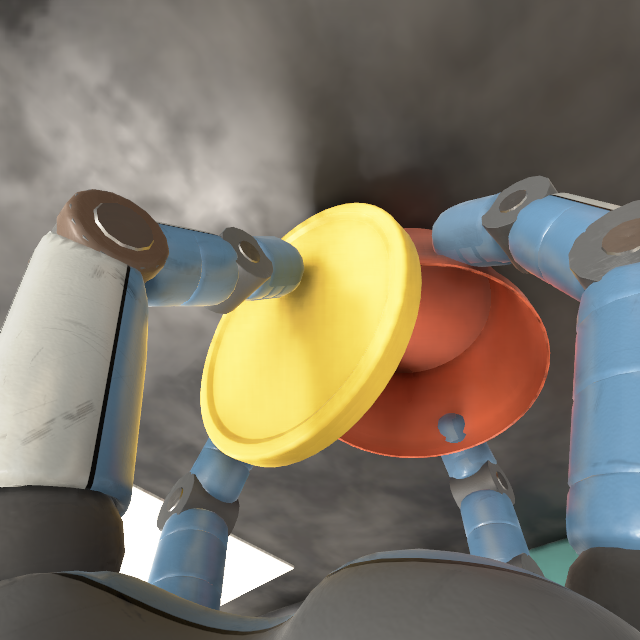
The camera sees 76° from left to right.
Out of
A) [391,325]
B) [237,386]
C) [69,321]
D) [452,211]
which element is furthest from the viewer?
[237,386]

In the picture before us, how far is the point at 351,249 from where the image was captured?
14.5cm

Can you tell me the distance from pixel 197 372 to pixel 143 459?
0.106 metres

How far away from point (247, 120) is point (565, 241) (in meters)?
0.129

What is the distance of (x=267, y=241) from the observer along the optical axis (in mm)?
136

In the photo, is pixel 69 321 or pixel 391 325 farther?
pixel 391 325

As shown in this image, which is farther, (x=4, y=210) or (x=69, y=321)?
(x=4, y=210)

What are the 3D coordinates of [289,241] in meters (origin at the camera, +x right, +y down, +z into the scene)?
(-0.014, -0.035, 0.182)

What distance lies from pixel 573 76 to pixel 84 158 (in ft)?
0.650

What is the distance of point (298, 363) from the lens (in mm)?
134

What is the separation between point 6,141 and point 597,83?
0.240 m

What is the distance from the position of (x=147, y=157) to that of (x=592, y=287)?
0.173 metres

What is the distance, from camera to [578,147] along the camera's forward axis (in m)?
0.157

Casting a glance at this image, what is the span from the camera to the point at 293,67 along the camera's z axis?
152 mm

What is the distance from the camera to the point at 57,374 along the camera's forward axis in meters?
0.059

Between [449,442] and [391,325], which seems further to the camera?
[449,442]

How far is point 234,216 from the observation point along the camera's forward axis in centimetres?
18.7

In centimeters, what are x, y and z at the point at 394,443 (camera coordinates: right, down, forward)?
(3.5, 5.8, 19.1)

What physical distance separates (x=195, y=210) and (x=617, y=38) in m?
0.172

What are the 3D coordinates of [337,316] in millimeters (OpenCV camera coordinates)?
(6, -1, 132)

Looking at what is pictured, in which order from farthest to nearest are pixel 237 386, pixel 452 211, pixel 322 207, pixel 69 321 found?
pixel 322 207, pixel 237 386, pixel 452 211, pixel 69 321

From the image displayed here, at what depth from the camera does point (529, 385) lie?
0.165 meters

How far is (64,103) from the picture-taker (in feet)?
0.548
